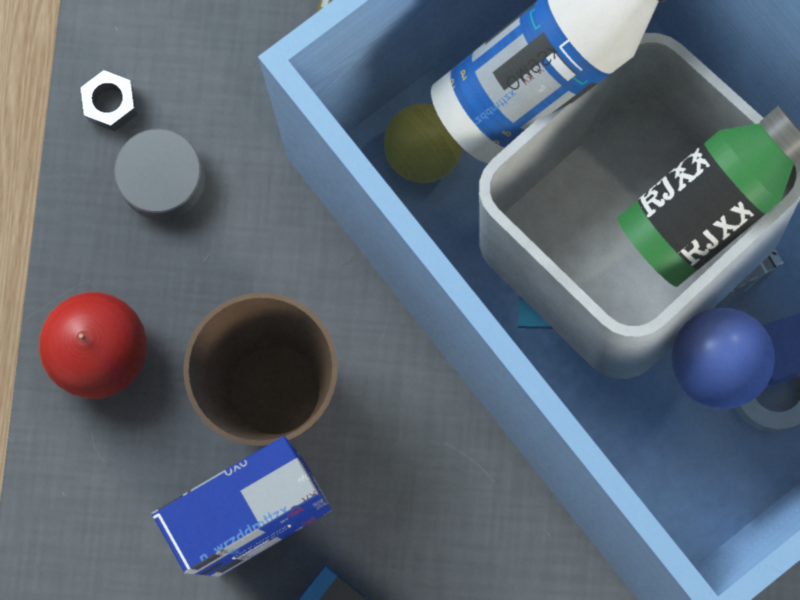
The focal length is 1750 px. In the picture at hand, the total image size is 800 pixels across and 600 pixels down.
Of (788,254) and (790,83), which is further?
(788,254)

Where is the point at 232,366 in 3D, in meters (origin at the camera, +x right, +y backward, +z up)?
(-0.106, -1.108, -0.042)

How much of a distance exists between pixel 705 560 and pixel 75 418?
40.9cm

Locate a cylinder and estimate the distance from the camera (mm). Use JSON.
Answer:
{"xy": [159, 174], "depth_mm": 1120}

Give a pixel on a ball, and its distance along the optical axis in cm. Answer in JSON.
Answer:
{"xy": [723, 358], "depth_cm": 94.9}

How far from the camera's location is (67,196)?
1143mm

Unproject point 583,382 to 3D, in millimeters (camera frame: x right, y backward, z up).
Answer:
(117, -1117, -53)

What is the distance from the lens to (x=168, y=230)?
44.85 inches

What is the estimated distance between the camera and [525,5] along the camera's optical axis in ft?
3.80

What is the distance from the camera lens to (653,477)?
110.7cm

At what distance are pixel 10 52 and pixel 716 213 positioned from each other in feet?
3.84

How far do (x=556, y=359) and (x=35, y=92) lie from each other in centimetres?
96.9

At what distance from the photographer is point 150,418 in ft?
3.67

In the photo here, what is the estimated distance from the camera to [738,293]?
1099mm

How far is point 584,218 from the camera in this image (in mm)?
1038

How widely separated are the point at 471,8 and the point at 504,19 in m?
0.07

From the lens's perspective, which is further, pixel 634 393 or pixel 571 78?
pixel 634 393

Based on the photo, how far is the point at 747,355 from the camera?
0.95 meters
